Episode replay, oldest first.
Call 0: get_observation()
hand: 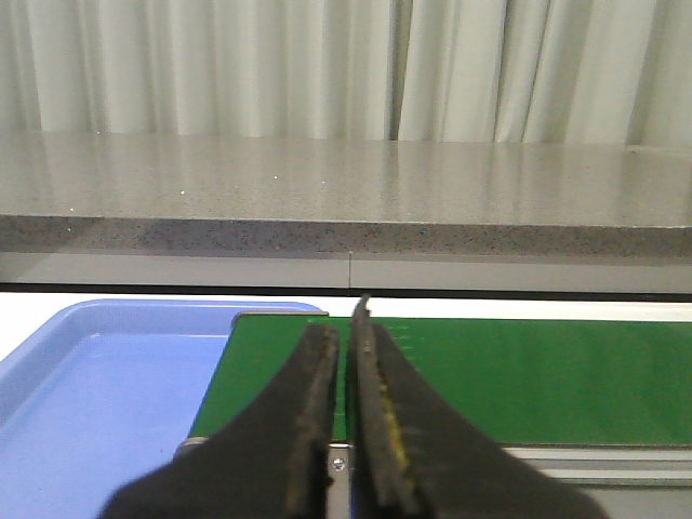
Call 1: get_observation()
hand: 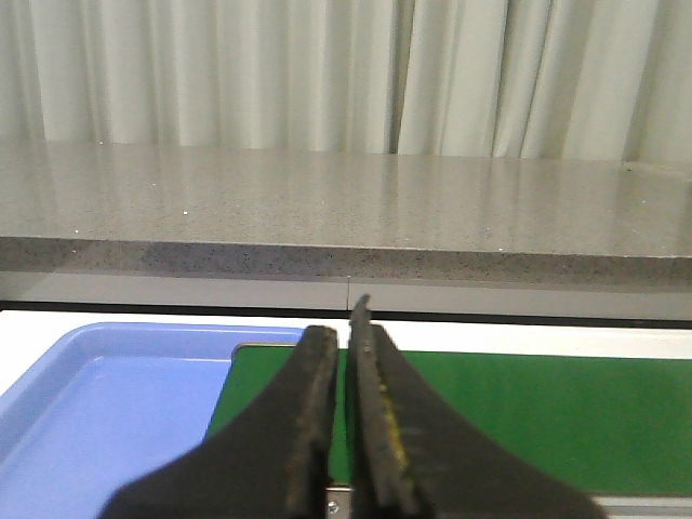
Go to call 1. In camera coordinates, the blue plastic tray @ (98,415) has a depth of 46.1 cm.
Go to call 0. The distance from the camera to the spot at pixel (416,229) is 59.5 cm.
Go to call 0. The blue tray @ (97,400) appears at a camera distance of 43.6 cm.
